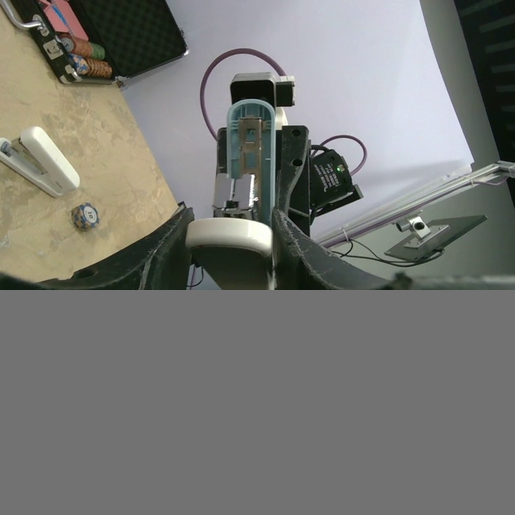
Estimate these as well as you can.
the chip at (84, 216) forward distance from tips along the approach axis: 150 millimeters
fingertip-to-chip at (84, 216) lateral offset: left: 234 millimeters
